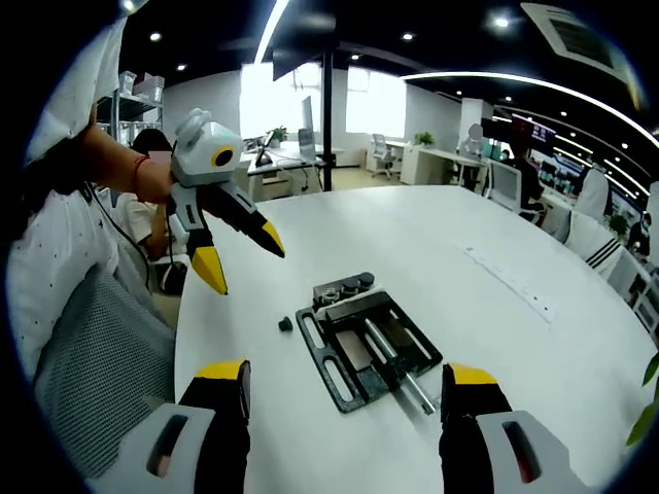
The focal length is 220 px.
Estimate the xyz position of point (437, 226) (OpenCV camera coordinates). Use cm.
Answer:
(26.8, -9.2, 55.3)

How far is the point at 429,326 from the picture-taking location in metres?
0.279

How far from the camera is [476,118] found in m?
3.481

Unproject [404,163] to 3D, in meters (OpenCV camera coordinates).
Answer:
(1.148, -1.721, 3.480)

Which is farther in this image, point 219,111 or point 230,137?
point 219,111

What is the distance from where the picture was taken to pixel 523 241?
52.4 cm

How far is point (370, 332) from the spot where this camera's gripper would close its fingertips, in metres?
0.114

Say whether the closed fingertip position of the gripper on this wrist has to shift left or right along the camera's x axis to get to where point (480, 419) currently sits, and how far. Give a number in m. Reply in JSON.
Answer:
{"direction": "right", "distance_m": 0.062}

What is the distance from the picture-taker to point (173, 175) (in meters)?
0.188

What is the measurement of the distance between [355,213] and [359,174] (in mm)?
3854

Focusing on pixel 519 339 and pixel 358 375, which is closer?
pixel 358 375

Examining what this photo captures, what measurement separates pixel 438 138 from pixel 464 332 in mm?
5786

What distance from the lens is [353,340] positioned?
0.233 m

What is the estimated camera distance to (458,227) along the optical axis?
55.7 cm

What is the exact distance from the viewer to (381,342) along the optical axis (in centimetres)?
21.8

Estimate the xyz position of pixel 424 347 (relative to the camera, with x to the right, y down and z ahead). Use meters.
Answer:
(0.107, 0.109, 0.245)

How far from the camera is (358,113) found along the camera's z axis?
3.782 meters

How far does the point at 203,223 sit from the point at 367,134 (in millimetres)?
4753

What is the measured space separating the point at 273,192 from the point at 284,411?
2.987m

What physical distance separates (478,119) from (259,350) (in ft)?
18.454

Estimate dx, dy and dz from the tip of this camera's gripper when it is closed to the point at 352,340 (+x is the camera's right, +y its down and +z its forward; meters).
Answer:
(0.011, 0.027, 0.108)

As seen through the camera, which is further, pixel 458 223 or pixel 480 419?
pixel 458 223

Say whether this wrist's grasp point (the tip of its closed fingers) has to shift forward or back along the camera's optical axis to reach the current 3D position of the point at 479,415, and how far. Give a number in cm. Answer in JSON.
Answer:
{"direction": "back", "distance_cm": 5.5}

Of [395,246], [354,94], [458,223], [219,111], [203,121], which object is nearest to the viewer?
[203,121]

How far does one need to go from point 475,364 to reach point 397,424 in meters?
0.131

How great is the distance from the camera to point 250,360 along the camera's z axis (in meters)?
0.229

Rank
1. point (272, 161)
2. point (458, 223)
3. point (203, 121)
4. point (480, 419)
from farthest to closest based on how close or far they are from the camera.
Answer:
point (272, 161), point (458, 223), point (203, 121), point (480, 419)
